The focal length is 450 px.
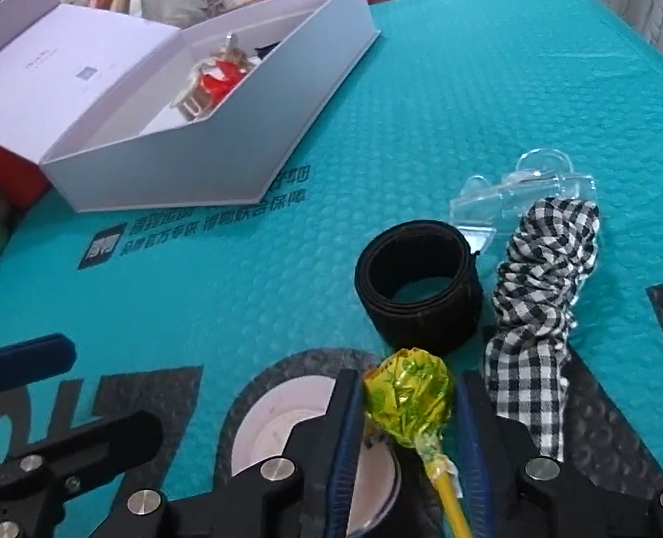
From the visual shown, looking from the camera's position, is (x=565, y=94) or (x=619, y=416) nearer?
(x=619, y=416)

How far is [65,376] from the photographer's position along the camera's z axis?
8.59 inches

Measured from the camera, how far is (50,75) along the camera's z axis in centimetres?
36.7

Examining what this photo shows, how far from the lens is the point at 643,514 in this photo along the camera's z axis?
5.7 cm

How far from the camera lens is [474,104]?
0.231m

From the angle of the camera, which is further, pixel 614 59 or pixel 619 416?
pixel 614 59

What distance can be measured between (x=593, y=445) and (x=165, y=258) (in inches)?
8.97

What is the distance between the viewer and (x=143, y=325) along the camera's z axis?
216mm

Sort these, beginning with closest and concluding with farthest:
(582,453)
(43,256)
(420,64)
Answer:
(582,453), (420,64), (43,256)

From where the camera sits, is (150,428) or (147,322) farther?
(147,322)

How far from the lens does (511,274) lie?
0.124 metres

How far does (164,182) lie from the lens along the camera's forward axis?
10.36 inches

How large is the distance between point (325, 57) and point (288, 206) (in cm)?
12.9

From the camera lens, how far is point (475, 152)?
205mm

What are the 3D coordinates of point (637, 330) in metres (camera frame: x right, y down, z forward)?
(0.098, 0.021, 0.120)

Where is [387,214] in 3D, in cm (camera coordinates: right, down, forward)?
(2.5, -2.5, 19.9)

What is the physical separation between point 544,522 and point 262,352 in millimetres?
130

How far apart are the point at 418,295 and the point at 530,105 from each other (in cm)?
13.4

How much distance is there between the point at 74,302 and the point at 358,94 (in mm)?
235

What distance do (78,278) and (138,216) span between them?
0.062 m

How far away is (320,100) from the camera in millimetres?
287

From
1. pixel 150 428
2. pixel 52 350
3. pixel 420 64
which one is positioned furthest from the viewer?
pixel 420 64

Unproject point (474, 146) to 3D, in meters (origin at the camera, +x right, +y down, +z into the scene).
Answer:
(0.070, -0.061, 0.208)
